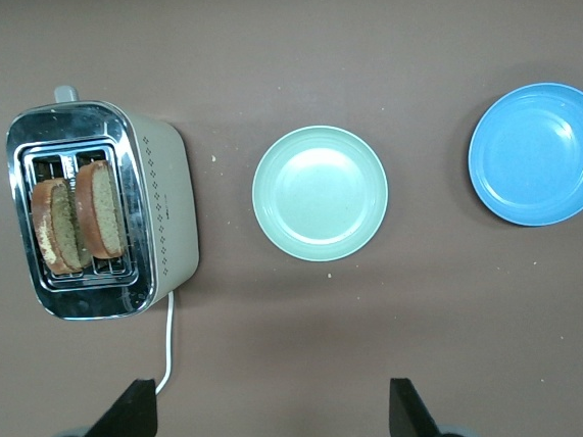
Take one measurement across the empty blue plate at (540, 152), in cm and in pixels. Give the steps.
Real size ≈ 19.9 cm
Edges: (541, 83), (541, 226)
Size in pixels = 226 - 83 = 143 px
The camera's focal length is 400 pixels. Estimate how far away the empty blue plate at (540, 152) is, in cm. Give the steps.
Depth = focal length · real size / size in pixels = 400 · 19.9 / 143 = 55.7 cm
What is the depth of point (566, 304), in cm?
60.6
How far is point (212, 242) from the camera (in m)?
0.629
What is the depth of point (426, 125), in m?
0.579
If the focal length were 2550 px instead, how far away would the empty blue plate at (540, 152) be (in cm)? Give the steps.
Depth = focal length · real size / size in pixels = 2550 · 19.9 / 143 = 354.9 cm
